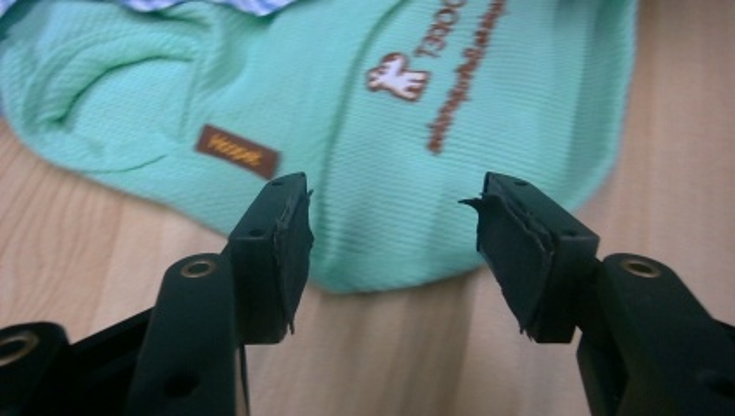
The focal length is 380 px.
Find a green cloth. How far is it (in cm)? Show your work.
Position in the image: (507, 89)
Edge pixels: (26, 145), (617, 145)
Span in pixels = 617 - 26 = 591 px
Physical span ≈ 19.8 cm
Distance from the camera = focal length * physical span / span in pixels = 380 * 19.8 / 591 = 12.7 cm
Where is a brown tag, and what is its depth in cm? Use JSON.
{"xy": [222, 144], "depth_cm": 12.9}
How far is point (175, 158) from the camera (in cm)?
12.7
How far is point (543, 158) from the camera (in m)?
0.12
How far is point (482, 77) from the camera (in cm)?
13.4
